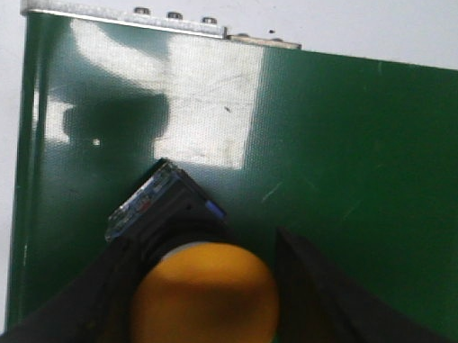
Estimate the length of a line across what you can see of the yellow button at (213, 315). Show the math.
Actual size ≈ 3.7 cm
Endpoints: (131, 315), (277, 315)
Size in pixels = 277 - 131 = 146 px
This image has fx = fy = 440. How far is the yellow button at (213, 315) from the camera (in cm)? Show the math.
Distance = focal length · actual size / size in pixels = 440 · 3.7 / 146 = 11.2 cm
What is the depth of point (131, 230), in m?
0.14
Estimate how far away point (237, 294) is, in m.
0.11
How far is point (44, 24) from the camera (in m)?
0.17
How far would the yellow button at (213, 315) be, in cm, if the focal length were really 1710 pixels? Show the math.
Distance = focal length · actual size / size in pixels = 1710 · 3.7 / 146 = 43.3 cm
